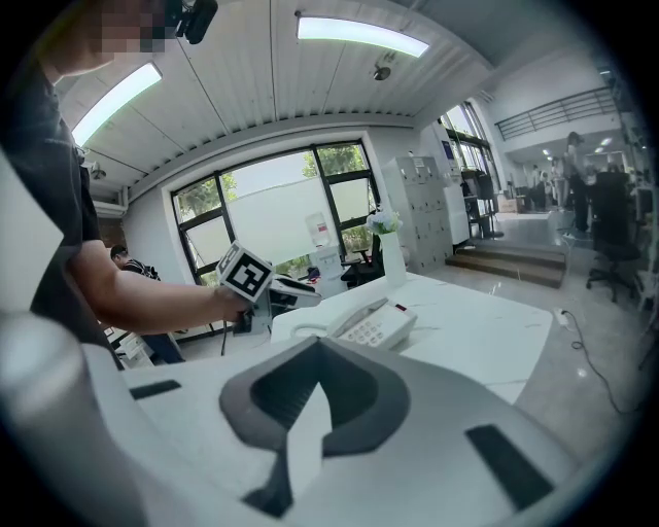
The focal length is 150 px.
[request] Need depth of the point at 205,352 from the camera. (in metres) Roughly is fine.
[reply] Approximately 1.74 metres.
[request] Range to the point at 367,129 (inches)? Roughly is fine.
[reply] It's 87 inches away.
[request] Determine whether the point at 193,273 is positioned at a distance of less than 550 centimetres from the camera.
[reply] Yes
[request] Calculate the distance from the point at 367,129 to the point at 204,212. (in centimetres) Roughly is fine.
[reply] approx 317 centimetres
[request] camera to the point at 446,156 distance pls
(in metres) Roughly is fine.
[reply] That's 2.59 metres.
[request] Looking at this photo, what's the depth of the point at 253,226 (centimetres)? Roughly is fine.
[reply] Approximately 237 centimetres.
